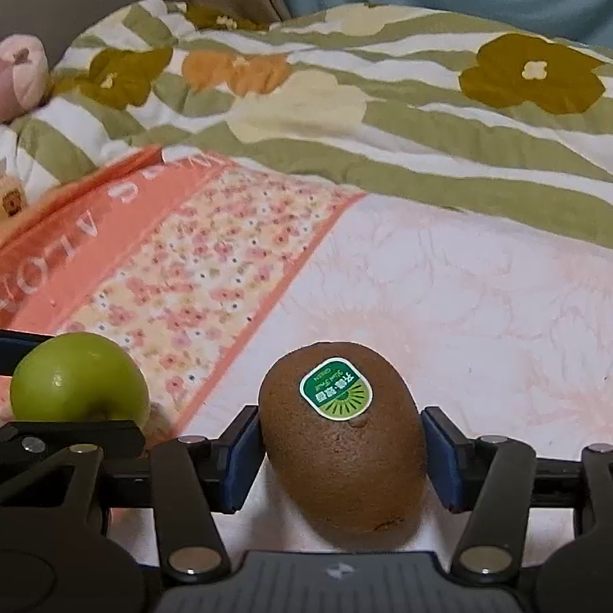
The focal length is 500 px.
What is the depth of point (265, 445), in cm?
13.4
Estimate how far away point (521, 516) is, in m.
0.068
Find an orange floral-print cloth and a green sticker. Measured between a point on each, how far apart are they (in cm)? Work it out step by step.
Orange floral-print cloth: at (170, 261), depth ≈ 27.4 cm
Green sticker: at (336, 389), depth ≈ 12.8 cm
Gap across the image ≈ 10.6 cm
Depth gap = 27.4 − 12.8 = 14.6 cm
Total distance = √(gap across the image² + depth gap²) = √(10.6² + 14.6²) = 18.0 cm
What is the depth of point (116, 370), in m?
0.162
